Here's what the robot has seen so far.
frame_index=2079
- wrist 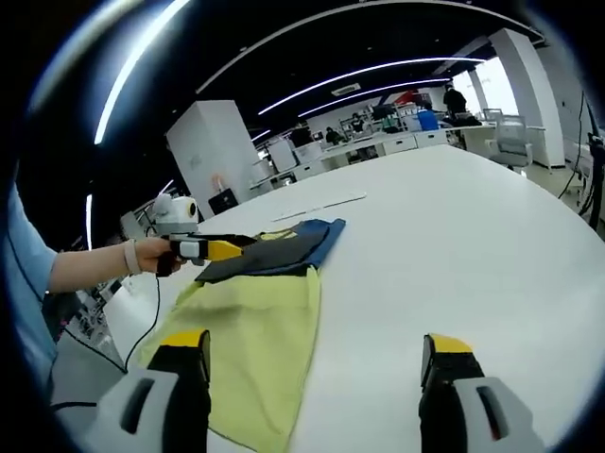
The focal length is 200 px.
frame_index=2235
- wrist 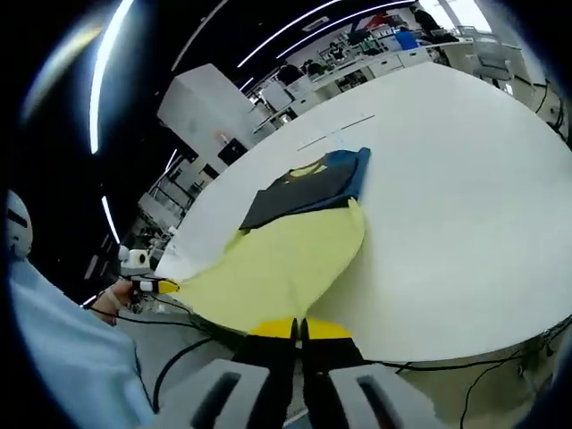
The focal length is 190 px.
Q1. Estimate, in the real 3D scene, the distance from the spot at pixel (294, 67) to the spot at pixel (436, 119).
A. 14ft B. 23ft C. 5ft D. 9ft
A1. A

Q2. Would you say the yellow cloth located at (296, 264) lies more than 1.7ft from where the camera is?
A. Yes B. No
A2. B

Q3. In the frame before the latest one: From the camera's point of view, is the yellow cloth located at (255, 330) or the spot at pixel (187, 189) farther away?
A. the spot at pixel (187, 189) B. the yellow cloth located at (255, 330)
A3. A

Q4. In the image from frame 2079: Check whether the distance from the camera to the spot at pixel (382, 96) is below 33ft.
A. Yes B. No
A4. A

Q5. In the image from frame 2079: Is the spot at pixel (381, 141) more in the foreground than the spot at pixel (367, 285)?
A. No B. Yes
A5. A

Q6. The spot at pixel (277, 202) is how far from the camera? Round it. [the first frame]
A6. 3ft.

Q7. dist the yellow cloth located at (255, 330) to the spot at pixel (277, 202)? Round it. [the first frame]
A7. 2ft.

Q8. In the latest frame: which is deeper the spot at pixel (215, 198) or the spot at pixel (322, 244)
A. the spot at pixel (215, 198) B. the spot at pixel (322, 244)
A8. A

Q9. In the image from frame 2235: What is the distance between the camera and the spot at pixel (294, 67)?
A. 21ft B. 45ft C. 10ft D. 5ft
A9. C

